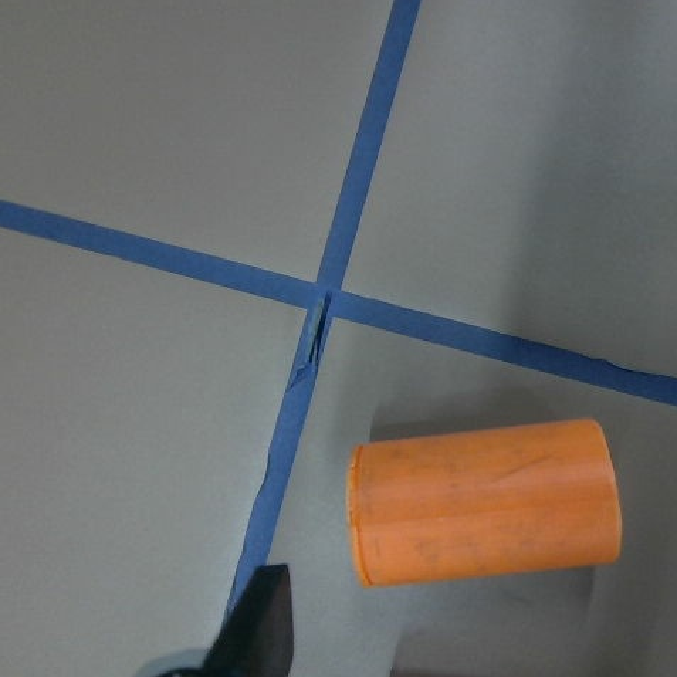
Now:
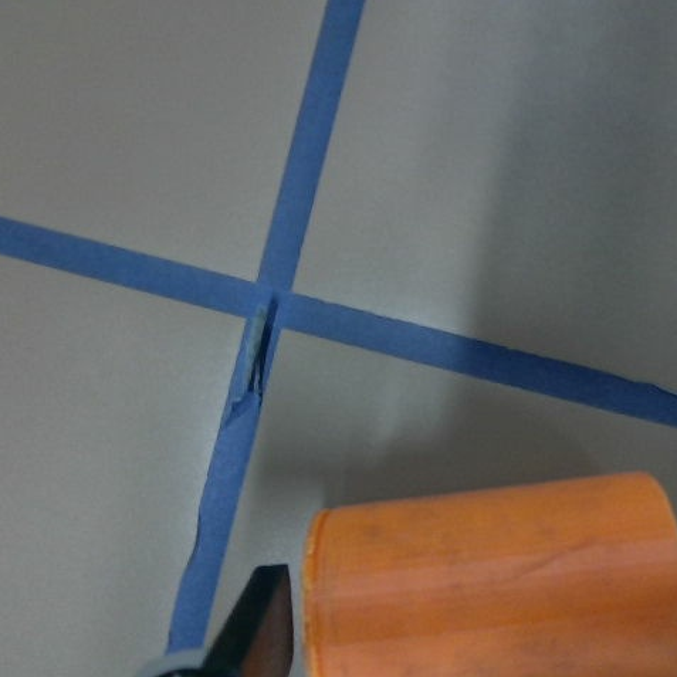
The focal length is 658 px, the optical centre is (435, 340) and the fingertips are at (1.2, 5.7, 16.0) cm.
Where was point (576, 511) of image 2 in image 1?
[538, 439]
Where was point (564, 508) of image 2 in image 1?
[530, 438]
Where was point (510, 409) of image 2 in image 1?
[501, 378]
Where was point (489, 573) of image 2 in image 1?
[476, 478]
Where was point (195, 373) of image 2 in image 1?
[268, 349]
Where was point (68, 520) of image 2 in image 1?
[171, 456]
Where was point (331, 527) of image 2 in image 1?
[367, 451]
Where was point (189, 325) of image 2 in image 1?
[265, 313]
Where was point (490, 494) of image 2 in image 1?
[483, 431]
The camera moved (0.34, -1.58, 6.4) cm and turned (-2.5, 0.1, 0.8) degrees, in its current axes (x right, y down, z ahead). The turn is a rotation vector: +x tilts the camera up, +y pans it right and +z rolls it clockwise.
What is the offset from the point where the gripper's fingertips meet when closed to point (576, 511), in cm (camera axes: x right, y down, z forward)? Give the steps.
Match in image 1: (538, 439)
Lens distortion: small
Without the rotation = (538, 439) rotated by (2.5, -0.1, -0.8) degrees = (537, 408)
Shift in y = 408 - 511 = -103 px
Pixels from centre = 408 - 340 = 68 px
Depth = (focal length * move down - pixels from centre * move ahead) / shift = (658 * (-1.58) - 68 * 6.4) / (-103) = (-1039.64 - 435.2) / (-103) = -1474.84 / (-103) = 14.3 cm
Right of the camera = (x - centre x) * depth / focal length = (576 - 435) * 14.3 / 658 = 3.1 cm
Down from the camera = (y - centre y) * depth / focal length = (511 - 340) * 14.3 / 658 = 3.7 cm
Offset = (right, down, depth) - fingertips = (3.1, 3.7, 14.3) - (1.2, 5.7, 16.0) = (1.9, -2.0, -1.7) cm
Would closing now pinch that exact spot? no
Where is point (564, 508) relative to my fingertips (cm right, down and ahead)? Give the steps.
Match in image 1: (530, 438)
Lens distortion: small
Without the rotation = (530, 438) rotated by (2.5, -0.1, -0.8) degrees = (529, 407)
Shift in y = 407 - 508 = -101 px
Pixels from centre = 407 - 340 = 67 px
Depth = (focal length * move down - pixels from centre * move ahead) / shift = (658 * (-1.58) - 67 * 6.4) / (-101) = (-1039.64 - 428.8) / (-101) = -1468.44 / (-101) = 14.5 cm
Right of the camera = (x - centre x) * depth / focal length = (564 - 435) * 14.5 / 658 = 2.8 cm
Down from the camera = (y - centre y) * depth / focal length = (508 - 340) * 14.5 / 658 = 3.7 cm
Offset = (right, down, depth) - fingertips = (2.8, 3.7, 14.5) - (1.2, 5.7, 16.0) = (1.6, -2.0, -1.5) cm
Would closing now pinch that exact spot? no
